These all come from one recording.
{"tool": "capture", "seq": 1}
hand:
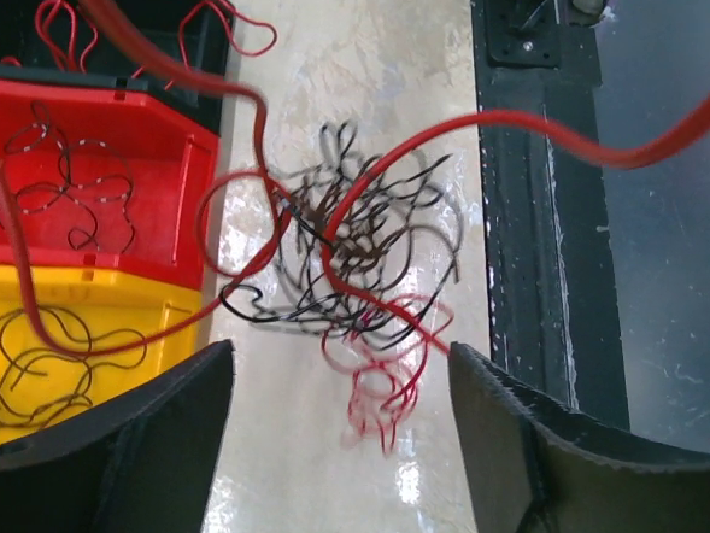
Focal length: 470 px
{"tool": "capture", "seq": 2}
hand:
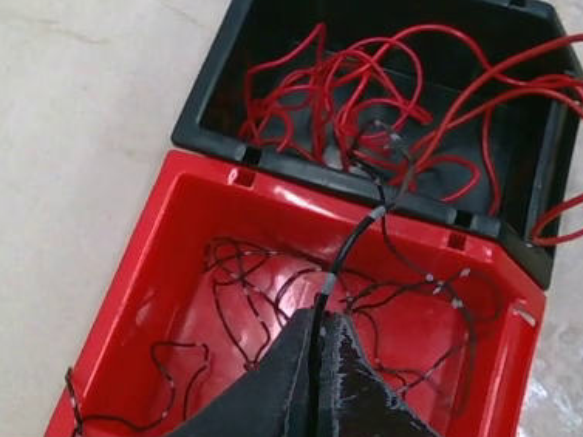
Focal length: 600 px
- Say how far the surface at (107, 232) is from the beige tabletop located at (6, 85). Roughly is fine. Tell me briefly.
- Around 105 millimetres.
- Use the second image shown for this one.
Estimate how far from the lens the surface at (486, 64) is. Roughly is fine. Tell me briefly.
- Approximately 297 millimetres.
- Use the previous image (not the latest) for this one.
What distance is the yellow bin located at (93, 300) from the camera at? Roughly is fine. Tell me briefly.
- The depth is 328 millimetres.
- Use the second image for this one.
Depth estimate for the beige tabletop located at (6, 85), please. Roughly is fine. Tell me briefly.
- Roughly 351 millimetres.
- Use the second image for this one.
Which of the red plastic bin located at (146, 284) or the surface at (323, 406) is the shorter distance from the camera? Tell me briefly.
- the surface at (323, 406)
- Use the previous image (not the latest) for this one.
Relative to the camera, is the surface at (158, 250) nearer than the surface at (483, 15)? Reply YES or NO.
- YES
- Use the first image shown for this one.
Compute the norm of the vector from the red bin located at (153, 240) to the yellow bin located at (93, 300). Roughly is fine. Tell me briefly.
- They're about 64 millimetres apart.
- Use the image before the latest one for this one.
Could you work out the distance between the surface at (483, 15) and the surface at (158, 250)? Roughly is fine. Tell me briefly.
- About 372 millimetres, straight-line.
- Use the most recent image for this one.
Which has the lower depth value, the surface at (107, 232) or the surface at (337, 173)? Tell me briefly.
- It's the surface at (337, 173).
